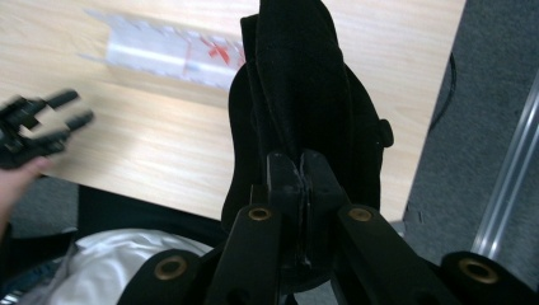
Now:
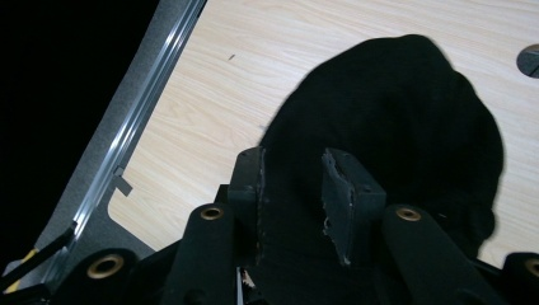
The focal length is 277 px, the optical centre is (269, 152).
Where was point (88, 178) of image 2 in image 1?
out of view
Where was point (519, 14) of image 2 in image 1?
out of view
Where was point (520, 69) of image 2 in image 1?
out of view
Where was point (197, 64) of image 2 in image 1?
out of view
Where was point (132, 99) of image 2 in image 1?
out of view
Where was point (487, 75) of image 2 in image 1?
out of view
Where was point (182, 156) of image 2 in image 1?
[27, 74]
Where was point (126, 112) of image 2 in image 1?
out of view
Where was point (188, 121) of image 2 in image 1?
[19, 34]
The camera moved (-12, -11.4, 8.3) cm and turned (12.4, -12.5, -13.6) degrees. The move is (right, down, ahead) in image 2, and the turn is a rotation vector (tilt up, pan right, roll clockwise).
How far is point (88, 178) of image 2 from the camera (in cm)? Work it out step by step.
Match in image 1: out of view, so can't triangulate
Depth: about 133.8 cm
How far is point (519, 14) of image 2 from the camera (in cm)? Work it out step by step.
Match in image 1: out of view, so can't triangulate
Depth: about 38.2 cm
